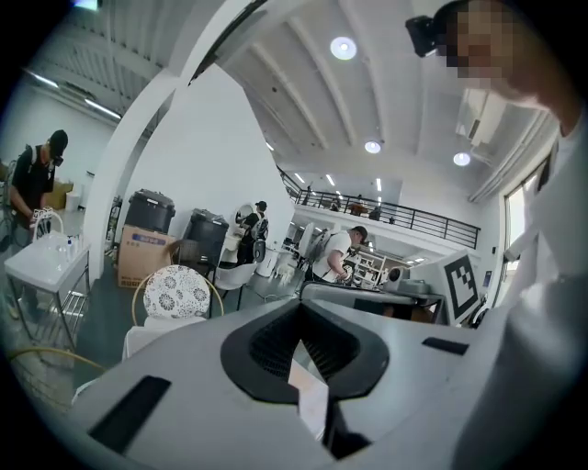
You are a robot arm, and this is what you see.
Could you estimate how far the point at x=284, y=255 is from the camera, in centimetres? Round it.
Its depth is about 385 cm.
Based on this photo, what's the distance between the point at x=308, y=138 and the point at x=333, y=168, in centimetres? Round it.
Just about 192 cm.
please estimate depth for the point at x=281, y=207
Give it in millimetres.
Close to 3866 mm.
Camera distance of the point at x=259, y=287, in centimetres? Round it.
Roughly 267 cm.
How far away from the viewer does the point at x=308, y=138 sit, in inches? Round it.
232 in.
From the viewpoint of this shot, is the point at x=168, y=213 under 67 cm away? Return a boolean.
false
